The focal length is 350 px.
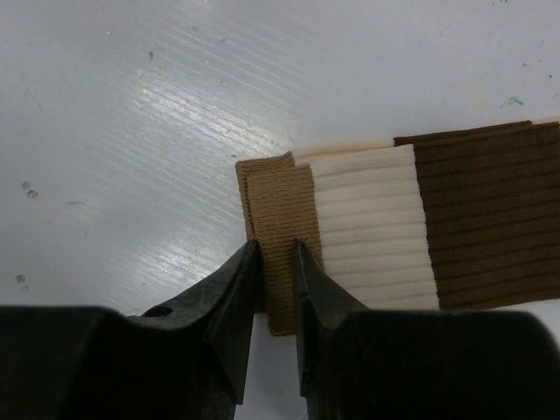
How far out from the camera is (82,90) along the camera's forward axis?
0.159m

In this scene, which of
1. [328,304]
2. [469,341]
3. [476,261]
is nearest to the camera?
[469,341]

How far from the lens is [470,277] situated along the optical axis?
0.151 m

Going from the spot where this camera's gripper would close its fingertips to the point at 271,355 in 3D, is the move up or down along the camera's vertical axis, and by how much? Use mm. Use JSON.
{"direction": "down", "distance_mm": 48}

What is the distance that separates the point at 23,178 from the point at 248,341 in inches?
5.06

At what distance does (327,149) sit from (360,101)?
2.7 centimetres

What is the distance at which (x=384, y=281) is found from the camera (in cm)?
15.4

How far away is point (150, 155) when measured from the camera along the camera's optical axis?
0.157 m

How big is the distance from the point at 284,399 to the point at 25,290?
128 mm

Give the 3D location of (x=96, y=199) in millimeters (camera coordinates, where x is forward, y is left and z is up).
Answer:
(157, 87, 4)

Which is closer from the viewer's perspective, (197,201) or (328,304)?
(328,304)

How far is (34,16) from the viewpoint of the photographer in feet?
0.525

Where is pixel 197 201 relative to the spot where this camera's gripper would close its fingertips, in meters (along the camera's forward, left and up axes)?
(0.007, 0.036, 0.021)

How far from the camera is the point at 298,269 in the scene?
114mm

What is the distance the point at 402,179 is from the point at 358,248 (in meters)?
0.037

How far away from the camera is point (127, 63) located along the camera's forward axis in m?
0.159

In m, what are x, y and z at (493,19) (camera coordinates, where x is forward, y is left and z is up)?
(0.158, -0.096, 0.088)

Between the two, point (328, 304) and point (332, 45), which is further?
point (332, 45)

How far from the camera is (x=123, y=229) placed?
0.156 meters

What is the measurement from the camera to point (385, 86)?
158 mm

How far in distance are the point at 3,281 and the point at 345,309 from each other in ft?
0.534

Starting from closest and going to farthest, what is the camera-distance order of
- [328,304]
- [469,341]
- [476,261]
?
[469,341] < [328,304] < [476,261]

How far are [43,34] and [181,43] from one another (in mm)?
66

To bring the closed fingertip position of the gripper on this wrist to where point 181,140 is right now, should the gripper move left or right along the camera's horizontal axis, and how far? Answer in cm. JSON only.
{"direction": "left", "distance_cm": 4.3}

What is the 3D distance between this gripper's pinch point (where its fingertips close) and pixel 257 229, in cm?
1.2

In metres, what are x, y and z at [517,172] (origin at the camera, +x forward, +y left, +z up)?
(0.153, -0.104, 0.016)

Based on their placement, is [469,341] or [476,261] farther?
[476,261]
